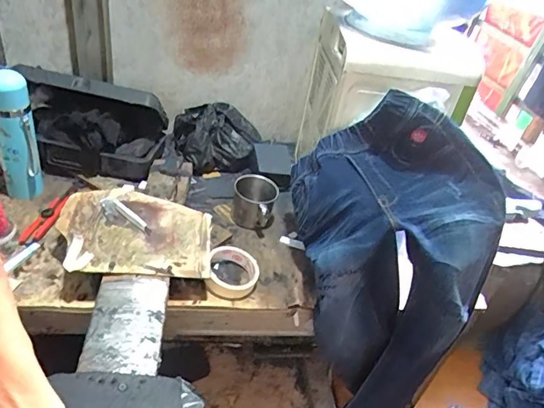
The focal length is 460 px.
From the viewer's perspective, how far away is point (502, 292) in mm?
1719

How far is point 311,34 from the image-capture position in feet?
3.372

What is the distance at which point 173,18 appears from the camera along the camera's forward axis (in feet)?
3.399

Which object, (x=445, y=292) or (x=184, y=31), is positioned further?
(x=184, y=31)

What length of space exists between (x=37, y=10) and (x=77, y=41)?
10.0cm

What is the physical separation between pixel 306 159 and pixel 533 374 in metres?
1.273

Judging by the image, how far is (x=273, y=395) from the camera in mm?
1503

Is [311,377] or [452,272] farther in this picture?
[311,377]

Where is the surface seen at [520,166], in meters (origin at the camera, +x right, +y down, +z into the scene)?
(1.099, -0.166, 2.077)

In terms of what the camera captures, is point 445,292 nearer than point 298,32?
Yes

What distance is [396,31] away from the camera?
0.755 m

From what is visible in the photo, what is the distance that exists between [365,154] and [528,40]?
1.474 meters

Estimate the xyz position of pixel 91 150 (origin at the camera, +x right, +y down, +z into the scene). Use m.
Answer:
(-0.355, -0.106, 0.888)

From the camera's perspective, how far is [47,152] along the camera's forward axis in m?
0.898

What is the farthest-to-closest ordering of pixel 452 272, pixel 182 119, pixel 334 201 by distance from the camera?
pixel 182 119
pixel 334 201
pixel 452 272

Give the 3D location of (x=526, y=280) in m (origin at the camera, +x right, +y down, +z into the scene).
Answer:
(0.919, 0.276, 1.700)

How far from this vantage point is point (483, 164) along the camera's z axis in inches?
27.88

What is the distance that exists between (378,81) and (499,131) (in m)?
1.550

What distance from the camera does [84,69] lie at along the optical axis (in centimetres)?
108.0

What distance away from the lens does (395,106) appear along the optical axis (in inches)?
27.41

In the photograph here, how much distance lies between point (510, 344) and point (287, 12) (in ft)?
4.446

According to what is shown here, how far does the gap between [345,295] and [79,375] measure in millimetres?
362

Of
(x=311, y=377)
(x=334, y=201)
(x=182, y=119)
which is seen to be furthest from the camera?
(x=311, y=377)
